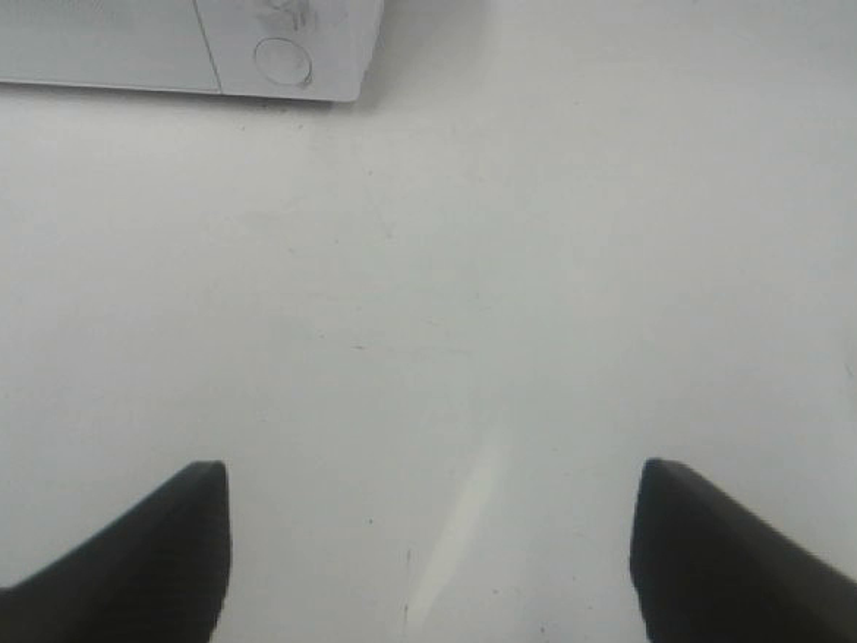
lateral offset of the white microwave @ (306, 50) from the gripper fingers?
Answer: I'd say 7.0 cm left.
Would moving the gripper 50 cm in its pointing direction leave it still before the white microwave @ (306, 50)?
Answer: Nope
